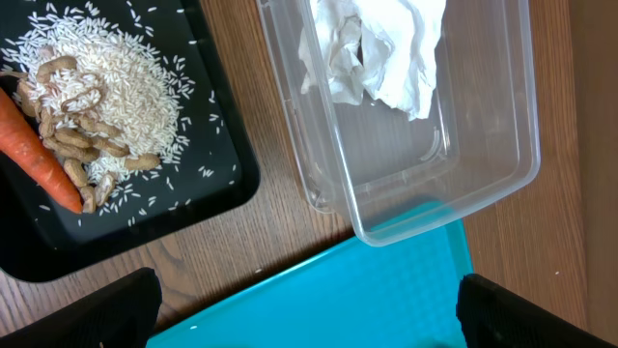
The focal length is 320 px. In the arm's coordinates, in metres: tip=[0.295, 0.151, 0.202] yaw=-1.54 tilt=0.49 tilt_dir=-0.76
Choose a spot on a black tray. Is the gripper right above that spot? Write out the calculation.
Black tray: pixel (50, 246)
Going straight down, the gripper lands at: (229, 185)
Offset right in the image ≈ -0.140 m
Offset up in the image ≈ -0.044 m
Image right, in the arm's axes = (cos(yaw), sin(yaw)) = (cos(-1.54), sin(-1.54)) = (0.031, -1.000)
Image up, in the arm's axes = (-sin(yaw), cos(yaw)) = (1.000, 0.031)
Move = offset right × image right + offset up × image up = -0.140 × (0.031, -1.000) + (-0.044) × (1.000, 0.031) = (-0.048, 0.139) m
New position = tip + move = (0.295, 0.151) + (-0.048, 0.139) = (0.247, 0.290) m
Distance to move = √((-0.048)² + 0.139²) = 0.147 m
Lined up (within 0.02 m)? 0.147 ≥ 0.02, so no
